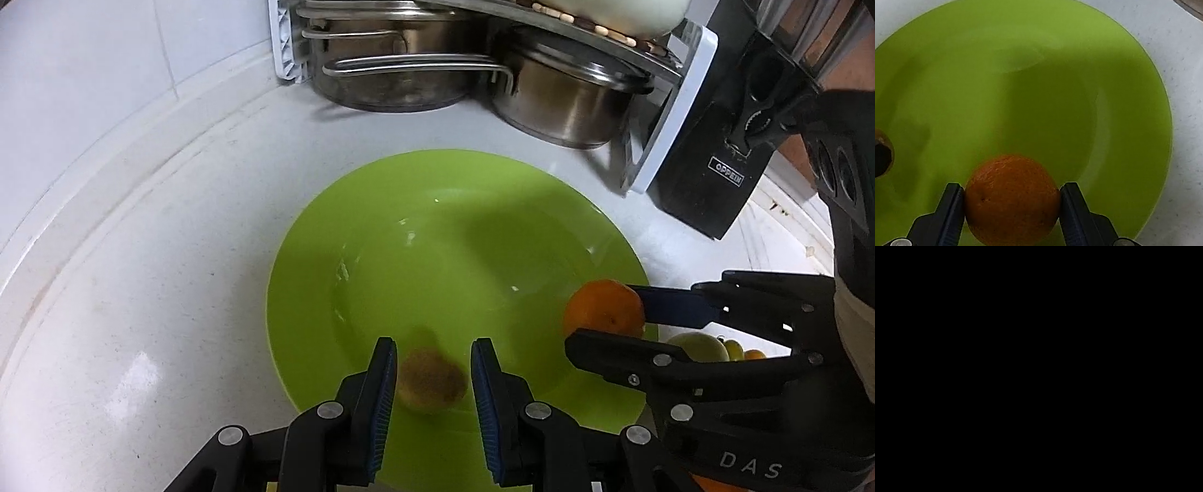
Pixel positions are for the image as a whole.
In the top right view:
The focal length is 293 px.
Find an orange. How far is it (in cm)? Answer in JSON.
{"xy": [1013, 201], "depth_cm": 10.1}
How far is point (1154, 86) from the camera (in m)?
0.154
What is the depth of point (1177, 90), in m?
0.173
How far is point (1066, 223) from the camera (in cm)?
9.8
